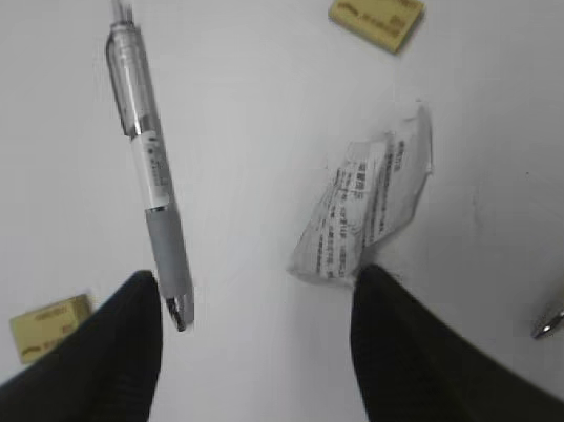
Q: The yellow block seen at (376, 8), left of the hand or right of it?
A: Right.
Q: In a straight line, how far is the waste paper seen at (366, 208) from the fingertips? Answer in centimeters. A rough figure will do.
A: 7 cm.
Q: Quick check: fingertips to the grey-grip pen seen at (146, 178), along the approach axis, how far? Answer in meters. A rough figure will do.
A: 0.11 m.
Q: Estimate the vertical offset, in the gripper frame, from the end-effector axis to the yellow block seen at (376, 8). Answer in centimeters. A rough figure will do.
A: 6 cm up.
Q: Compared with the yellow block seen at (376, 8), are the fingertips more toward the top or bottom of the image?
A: Bottom.
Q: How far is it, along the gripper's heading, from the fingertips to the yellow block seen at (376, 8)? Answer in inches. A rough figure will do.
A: 5 in.
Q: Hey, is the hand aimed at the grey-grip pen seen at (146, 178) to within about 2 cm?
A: Nope.
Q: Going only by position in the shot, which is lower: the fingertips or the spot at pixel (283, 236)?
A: The fingertips.
